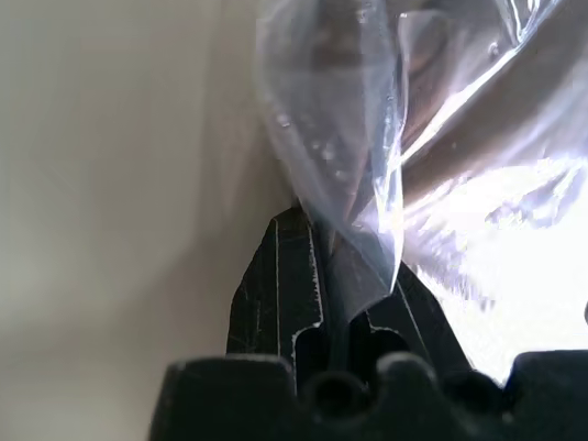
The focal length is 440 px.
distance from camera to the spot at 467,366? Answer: 6.2 cm.
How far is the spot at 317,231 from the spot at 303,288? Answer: 1.3 cm.
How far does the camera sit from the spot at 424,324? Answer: 6.5 cm.
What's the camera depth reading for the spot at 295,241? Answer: 7.3 cm.
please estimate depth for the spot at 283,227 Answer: 7.7 cm.
